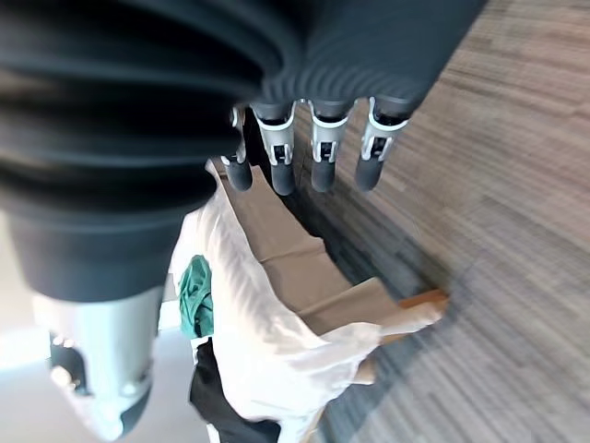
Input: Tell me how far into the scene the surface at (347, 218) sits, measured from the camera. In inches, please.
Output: around 42.9 in
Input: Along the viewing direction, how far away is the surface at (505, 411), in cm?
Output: around 71.1 cm
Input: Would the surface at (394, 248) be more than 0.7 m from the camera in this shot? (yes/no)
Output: yes
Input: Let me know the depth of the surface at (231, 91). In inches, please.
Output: around 2.6 in
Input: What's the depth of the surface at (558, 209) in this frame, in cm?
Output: around 56.3 cm
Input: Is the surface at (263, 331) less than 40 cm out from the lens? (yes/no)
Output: no
